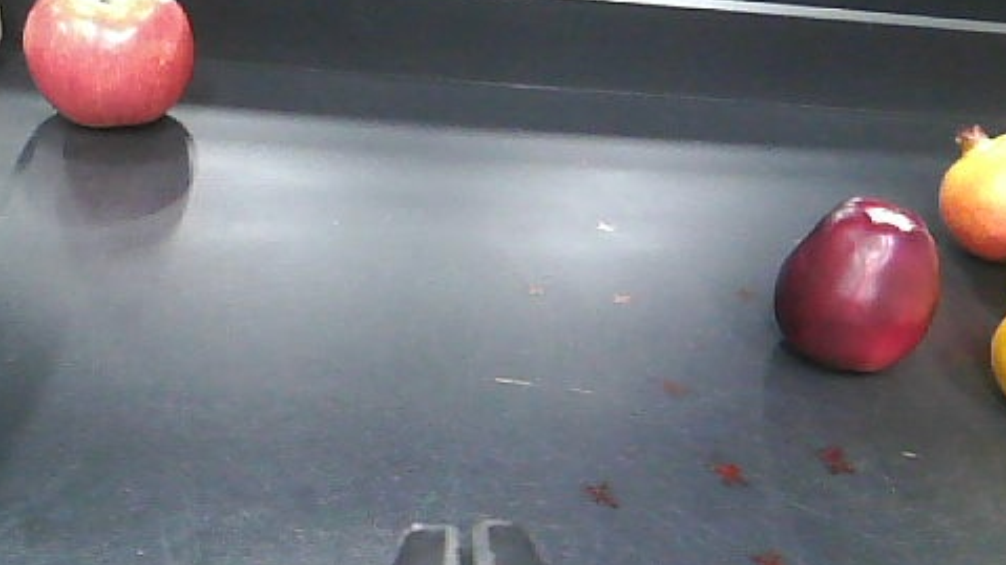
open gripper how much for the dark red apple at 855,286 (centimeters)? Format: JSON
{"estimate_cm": 7.5}
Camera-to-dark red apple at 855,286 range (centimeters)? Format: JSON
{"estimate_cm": 50.8}
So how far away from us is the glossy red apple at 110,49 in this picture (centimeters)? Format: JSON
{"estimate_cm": 63.1}
